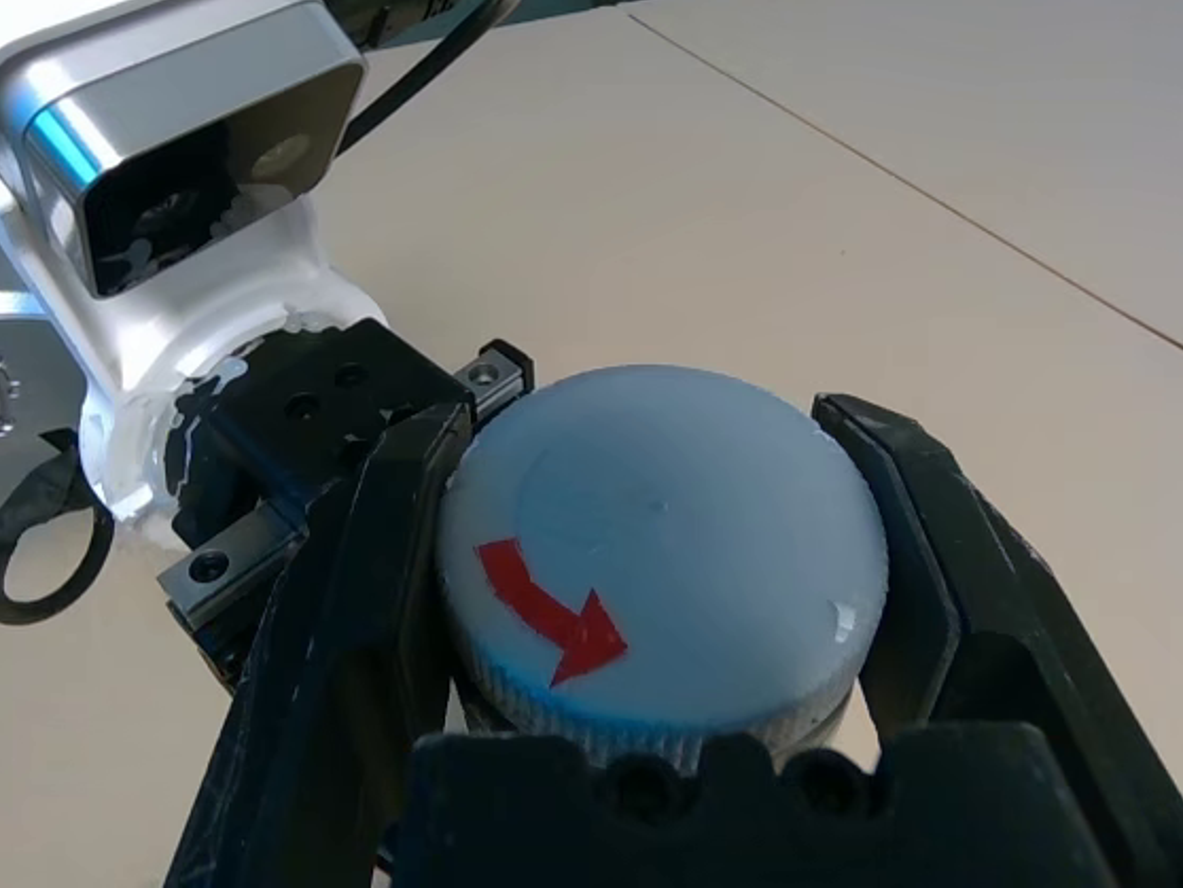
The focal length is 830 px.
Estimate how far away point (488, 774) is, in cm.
6.1
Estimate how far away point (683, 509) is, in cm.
9.5
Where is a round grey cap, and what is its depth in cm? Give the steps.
Position in the image: (664, 571)
Opposite edges: (439, 531), (885, 602)
Size in the image = √((885 - 439)² + (602 - 531)²) = 452 px
Real size ≈ 4.9 cm
Distance from the camera = focal length · real size / size in the image = 830 · 4.9 / 452 = 9.0 cm
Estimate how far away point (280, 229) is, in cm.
14.2
